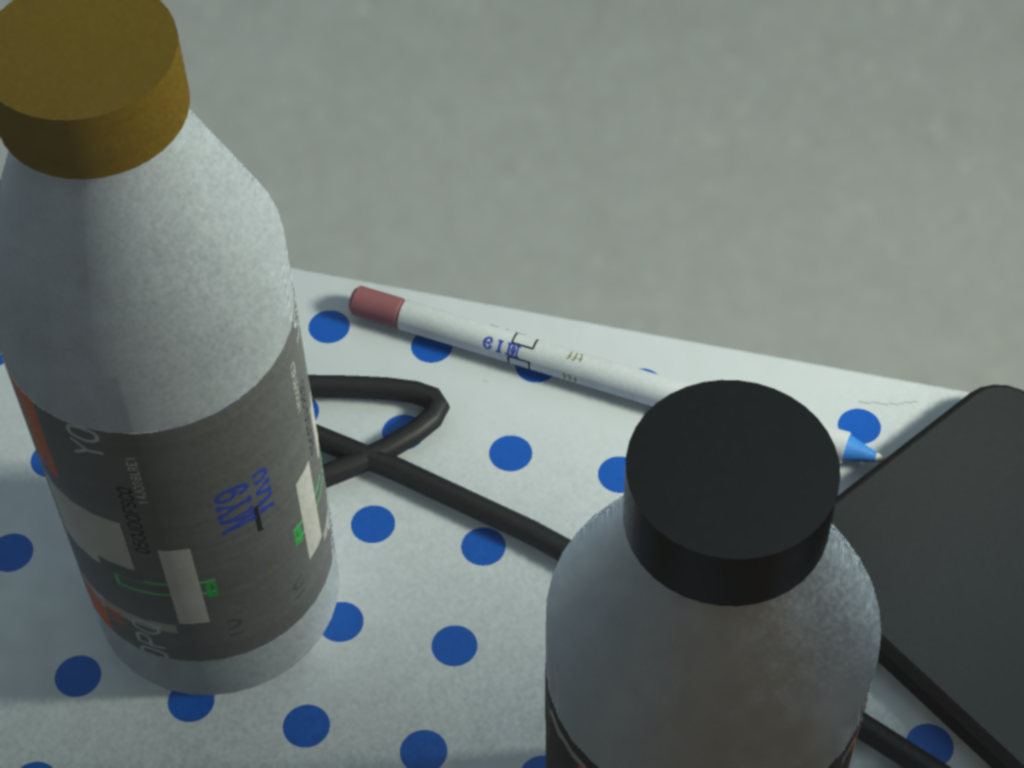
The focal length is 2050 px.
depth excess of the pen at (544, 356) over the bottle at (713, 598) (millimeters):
177
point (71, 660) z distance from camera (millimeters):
430
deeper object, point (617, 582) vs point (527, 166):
point (527, 166)
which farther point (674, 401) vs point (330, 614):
point (330, 614)
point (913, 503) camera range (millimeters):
439
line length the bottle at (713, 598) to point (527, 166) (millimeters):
1279
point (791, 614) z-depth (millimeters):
296
